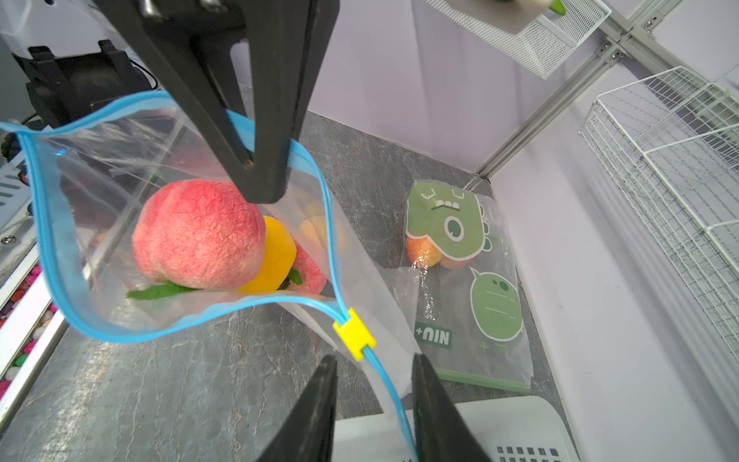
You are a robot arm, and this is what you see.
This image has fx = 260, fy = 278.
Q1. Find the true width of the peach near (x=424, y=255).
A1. 56 millimeters

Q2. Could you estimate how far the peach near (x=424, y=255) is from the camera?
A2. 439 millimeters

